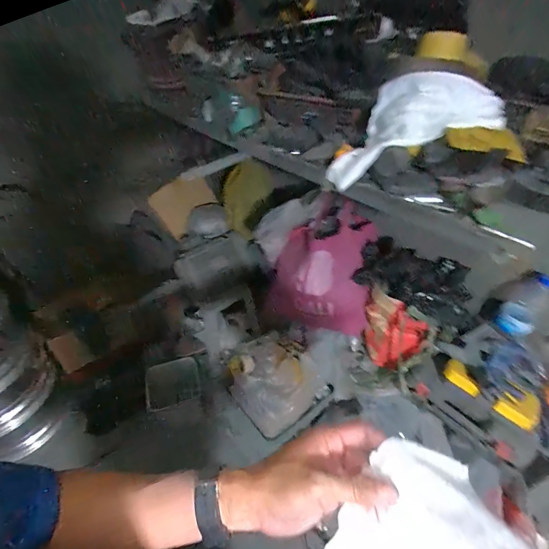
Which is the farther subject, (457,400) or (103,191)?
(103,191)

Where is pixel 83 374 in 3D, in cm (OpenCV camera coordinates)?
(-75.5, 39.7, 130.1)

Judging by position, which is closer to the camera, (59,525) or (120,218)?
(59,525)

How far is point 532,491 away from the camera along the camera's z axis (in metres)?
0.868

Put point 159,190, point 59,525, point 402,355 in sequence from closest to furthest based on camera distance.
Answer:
point 59,525
point 402,355
point 159,190

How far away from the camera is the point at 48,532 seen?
0.997 feet

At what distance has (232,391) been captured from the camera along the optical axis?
123.7 cm

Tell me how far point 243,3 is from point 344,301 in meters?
0.730

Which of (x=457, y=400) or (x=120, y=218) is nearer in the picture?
(x=457, y=400)

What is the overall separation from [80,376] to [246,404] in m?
0.673

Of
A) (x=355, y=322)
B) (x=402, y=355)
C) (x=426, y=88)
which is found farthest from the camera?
(x=355, y=322)

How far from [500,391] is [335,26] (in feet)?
2.927

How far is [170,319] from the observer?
1.322 meters

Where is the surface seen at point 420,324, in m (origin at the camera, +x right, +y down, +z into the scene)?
(0.380, 0.129, 0.853)

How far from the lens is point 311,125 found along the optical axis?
2.591ft

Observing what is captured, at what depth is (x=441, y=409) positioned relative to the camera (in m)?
0.807

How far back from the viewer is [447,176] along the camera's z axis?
51.7 centimetres

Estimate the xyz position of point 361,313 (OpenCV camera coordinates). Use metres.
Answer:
(0.254, 0.114, 0.962)

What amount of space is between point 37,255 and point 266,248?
2.870ft

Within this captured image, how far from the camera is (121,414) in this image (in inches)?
51.51

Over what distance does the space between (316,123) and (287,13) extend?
0.977 feet

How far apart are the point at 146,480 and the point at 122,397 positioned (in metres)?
1.138

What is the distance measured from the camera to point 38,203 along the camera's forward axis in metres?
1.061
